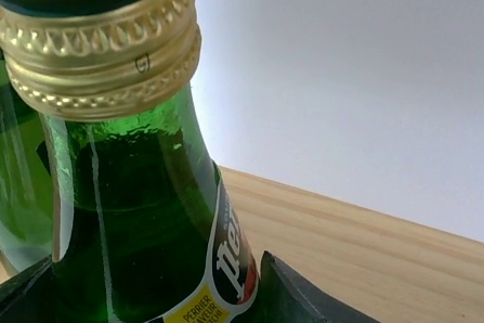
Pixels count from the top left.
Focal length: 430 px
How far left or right of the fingertips is the wooden board at 444,287?
A. right 13.9 centimetres B. left 13.9 centimetres
Answer:
A.
How much more must the gripper move forward for its fingers to be level with the wooden board at 444,287?
A. 7.6 centimetres B. 3.8 centimetres C. 15.4 centimetres D. 1.9 centimetres
Answer:
D.
Euclidean distance, fingertips → the bottle at 159,319?
A. 5.0 centimetres B. 2.6 centimetres C. 1.3 centimetres
Answer:
A.
